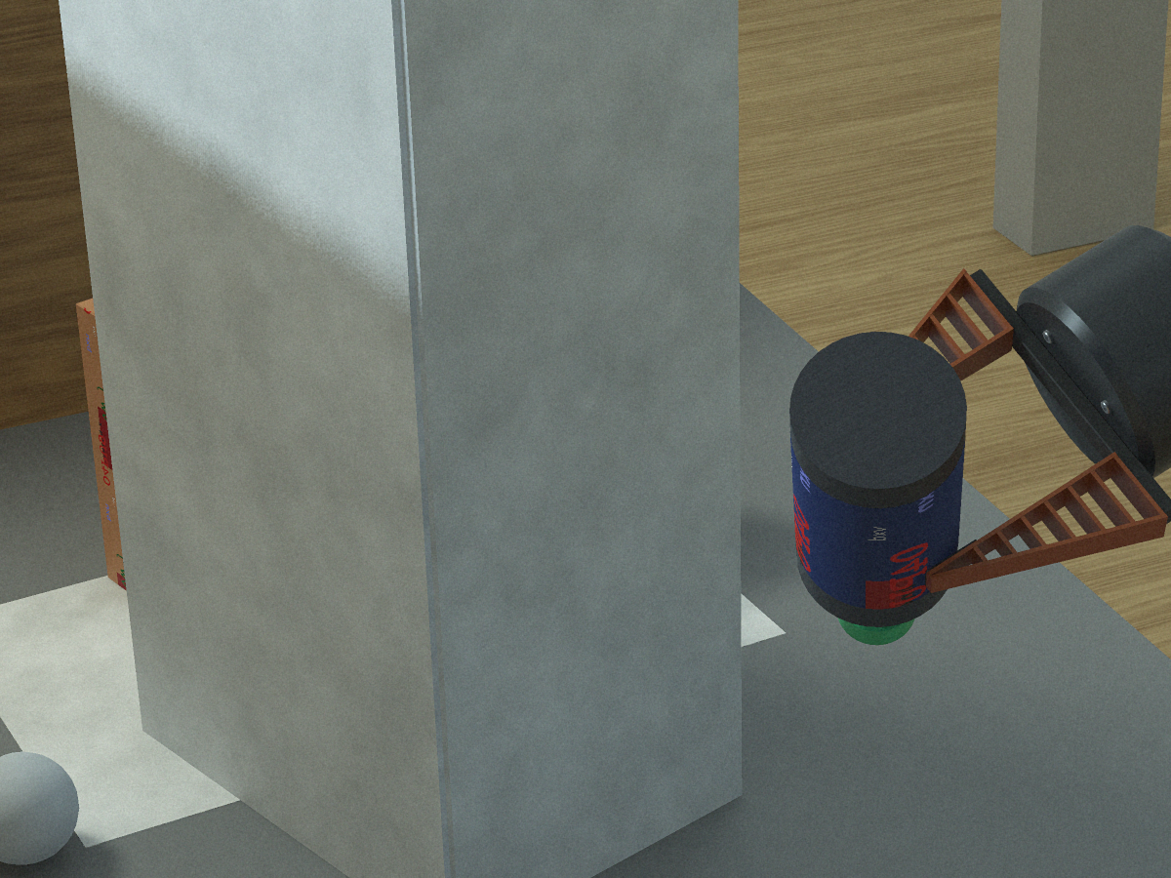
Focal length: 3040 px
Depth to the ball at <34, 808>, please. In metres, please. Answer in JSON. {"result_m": 1.51}
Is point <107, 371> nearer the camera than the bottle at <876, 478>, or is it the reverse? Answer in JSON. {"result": "bottle at <876, 478>"}
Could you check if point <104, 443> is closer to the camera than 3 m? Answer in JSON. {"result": true}
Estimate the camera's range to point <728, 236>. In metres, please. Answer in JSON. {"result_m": 1.42}
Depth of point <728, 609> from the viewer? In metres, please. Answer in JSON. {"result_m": 1.52}
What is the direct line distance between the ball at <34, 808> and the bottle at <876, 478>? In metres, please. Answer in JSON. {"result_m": 0.66}
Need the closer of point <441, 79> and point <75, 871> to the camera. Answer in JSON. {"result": "point <441, 79>"}
